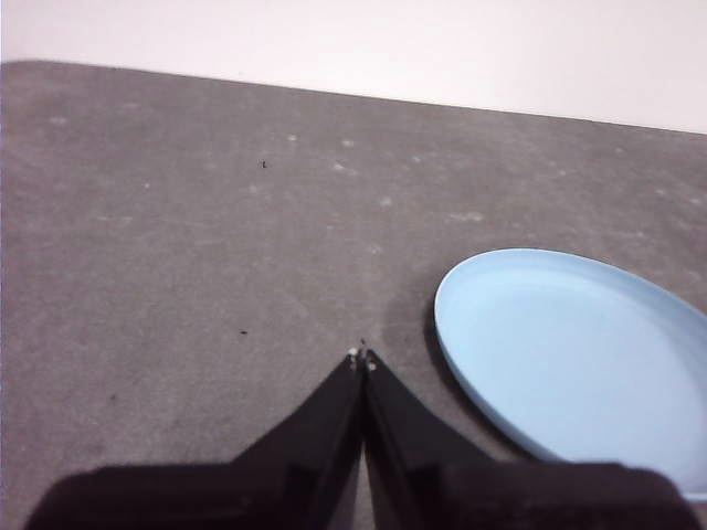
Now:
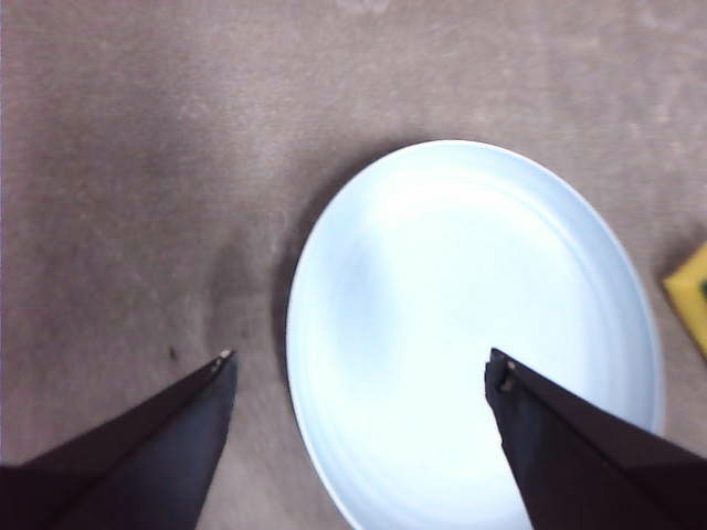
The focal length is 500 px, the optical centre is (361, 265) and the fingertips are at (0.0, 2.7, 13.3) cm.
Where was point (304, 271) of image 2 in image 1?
[439, 308]
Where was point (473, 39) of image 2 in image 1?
[544, 230]
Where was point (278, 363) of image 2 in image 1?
[430, 354]
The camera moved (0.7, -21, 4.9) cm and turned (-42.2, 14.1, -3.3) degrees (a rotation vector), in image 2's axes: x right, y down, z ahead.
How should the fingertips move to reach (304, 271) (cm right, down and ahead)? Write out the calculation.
Same point in image 1: (439, 308)
Lens distortion: small
With the camera's turn undone = (439, 308) rotated by (42.2, -14.1, 3.3) degrees = (322, -114)
Disparity in y = -114 − 271 = -385 px
Pixels from centre = -114 − 265 = -379 px
Depth = (focal length × move down − pixels from centre × move ahead) / disparity = (500 × (-21) − (-379) × 4.9) / (-385) = (-10500 − (-1857.1)) / (-385) = -8642.9 / (-385) = 22.4 cm
Right of the camera = (x − centre x) × depth / focal length = (304 − 361) × 22.4 / 500 = -2.6 cm
Down from the camera = (y − centre y) × depth / focal length = (271 − 265) × 22.4 / 500 = 0.3 cm
From the fingertips = (right, down, depth) − fingertips = (-2.6, 0.3, 22.4) − (0.0, 2.7, 13.3) = (-2.6, -2.4, 9.1) cm
Between the fingers? no
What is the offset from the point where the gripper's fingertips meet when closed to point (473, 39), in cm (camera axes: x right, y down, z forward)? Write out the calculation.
Same point in image 1: (544, 230)
Lens distortion: small
With the camera's turn undone = (544, 230) rotated by (42.2, -14.1, 3.3) degrees = (469, -221)
Disparity in y = -221 − 39 = -260 px
Pixels from centre = -221 − 265 = -486 px
Depth = (focal length × move down − pixels from centre × move ahead) / disparity = (500 × (-21) − (-486) × 4.9) / (-260) = (-10500 − (-2381.4)) / (-260) = -8118.6 / (-260) = 31.2 cm
Right of the camera = (x − centre x) × depth / focal length = (473 − 361) × 31.2 / 500 = 7.0 cm
Down from the camera = (y − centre y) × depth / focal length = (39 − 265) × 31.2 / 500 = -14.1 cm
From the fingertips = (right, down, depth) − fingertips = (7.0, -14.1, 31.2) − (0.0, 2.7, 13.3) = (7.0, -16.8, 17.9) cm
Between the fingers? no
